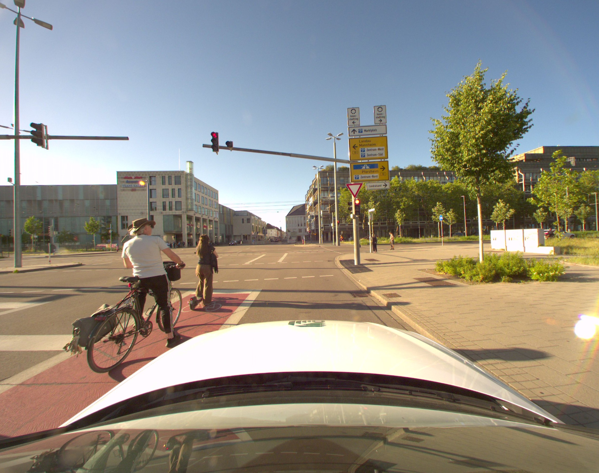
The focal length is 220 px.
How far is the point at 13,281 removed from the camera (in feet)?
27.2

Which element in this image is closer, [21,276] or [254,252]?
[21,276]

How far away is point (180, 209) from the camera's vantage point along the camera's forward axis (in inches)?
2430

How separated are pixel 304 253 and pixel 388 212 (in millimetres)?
54790

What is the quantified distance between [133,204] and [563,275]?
7663cm

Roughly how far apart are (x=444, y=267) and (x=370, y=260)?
5587 mm

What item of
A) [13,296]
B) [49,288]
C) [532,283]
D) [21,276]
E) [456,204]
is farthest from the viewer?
[456,204]

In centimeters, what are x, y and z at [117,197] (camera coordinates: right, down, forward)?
(-4989, -988, 6021)

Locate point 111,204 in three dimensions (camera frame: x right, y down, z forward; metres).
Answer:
(-51.90, -8.12, 60.35)

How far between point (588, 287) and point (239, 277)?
942 centimetres

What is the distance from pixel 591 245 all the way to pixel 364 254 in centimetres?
1365

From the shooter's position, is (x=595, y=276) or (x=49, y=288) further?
(x=49, y=288)

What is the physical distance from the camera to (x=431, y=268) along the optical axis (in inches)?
345

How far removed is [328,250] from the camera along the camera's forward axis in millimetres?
23177

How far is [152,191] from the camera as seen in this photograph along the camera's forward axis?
61.2 meters

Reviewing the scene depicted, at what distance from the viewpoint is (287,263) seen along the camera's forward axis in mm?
12672

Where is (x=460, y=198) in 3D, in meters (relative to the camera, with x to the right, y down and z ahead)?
(40.94, -9.46, 58.54)

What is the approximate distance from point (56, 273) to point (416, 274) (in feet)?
51.0

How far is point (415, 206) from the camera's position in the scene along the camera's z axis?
59779 millimetres

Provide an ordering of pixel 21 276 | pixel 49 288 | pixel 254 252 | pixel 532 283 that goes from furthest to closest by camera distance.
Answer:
pixel 254 252 → pixel 21 276 → pixel 49 288 → pixel 532 283

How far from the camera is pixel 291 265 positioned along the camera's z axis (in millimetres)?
11435

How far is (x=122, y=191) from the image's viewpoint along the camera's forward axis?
2376 inches

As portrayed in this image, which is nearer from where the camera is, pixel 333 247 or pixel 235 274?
pixel 235 274
